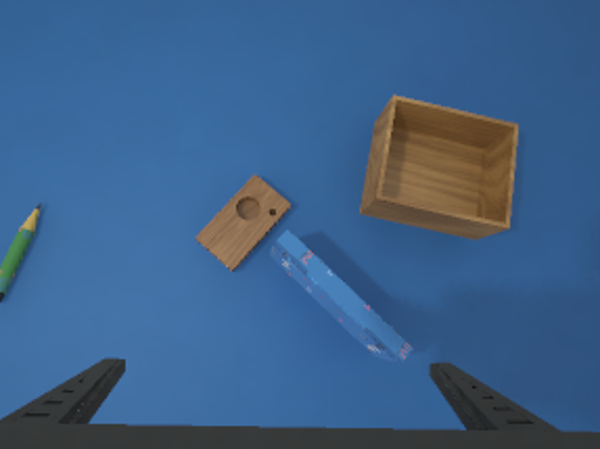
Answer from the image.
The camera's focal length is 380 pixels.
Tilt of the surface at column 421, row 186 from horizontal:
0 deg
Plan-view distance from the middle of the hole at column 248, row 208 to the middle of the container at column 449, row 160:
20.2 centimeters
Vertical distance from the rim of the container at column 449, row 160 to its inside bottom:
5.1 centimeters
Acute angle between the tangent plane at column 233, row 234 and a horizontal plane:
0 deg
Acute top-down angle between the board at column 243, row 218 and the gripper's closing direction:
50 deg
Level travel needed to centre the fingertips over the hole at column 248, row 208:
12.4 centimeters
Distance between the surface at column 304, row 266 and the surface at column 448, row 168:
22.4 centimeters
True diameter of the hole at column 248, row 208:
2.5 centimeters
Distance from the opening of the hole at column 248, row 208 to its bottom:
1.2 centimeters
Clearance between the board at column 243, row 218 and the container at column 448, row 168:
7.7 centimeters
